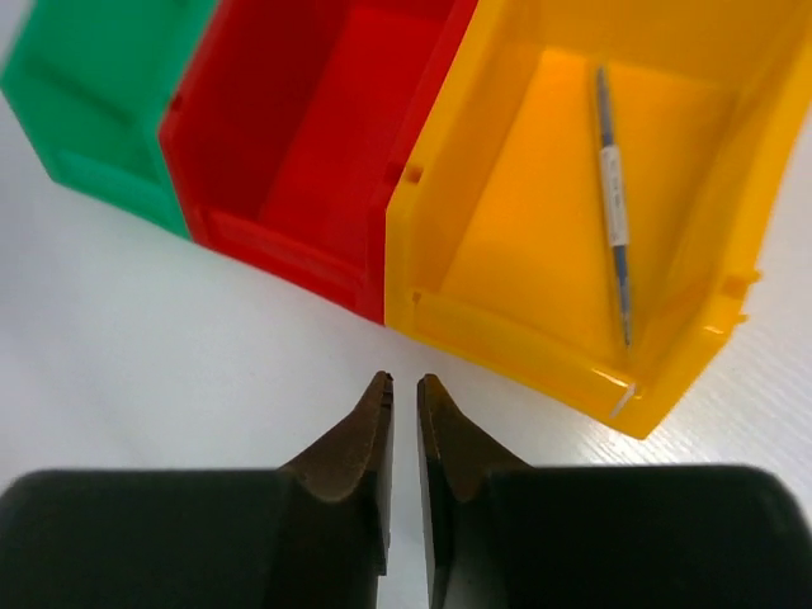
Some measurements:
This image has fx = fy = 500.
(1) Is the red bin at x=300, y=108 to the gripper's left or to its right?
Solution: Left.
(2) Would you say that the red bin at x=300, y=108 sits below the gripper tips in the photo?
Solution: No.
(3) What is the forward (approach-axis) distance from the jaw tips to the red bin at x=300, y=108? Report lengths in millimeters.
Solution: 197 mm.
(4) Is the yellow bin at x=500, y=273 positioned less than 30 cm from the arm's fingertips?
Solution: Yes.
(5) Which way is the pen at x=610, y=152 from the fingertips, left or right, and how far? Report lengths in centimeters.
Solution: Right 9.6 cm.
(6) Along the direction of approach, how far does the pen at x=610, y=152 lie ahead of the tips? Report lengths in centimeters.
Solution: 12.6 cm.
